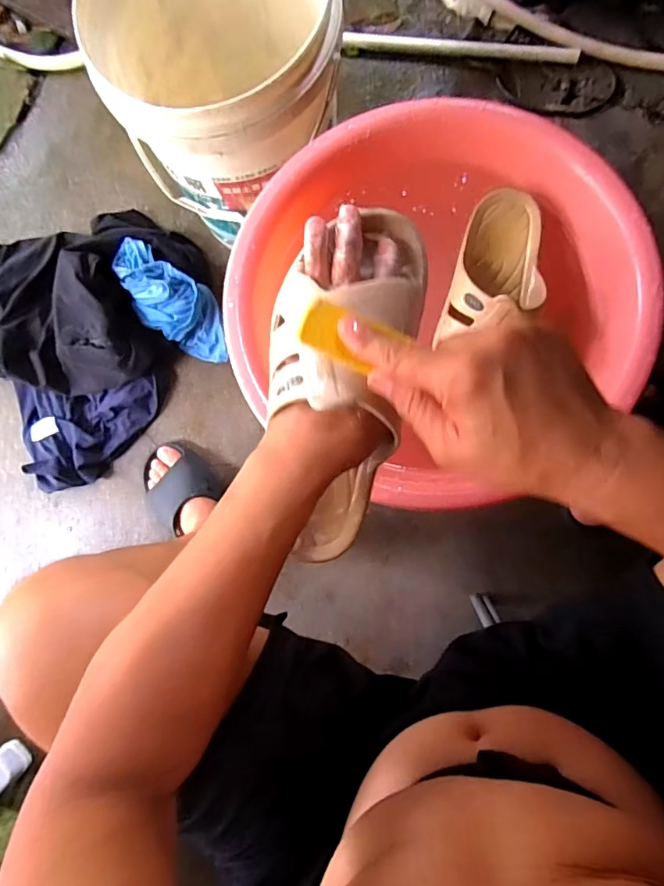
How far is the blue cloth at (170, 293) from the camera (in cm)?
87.2
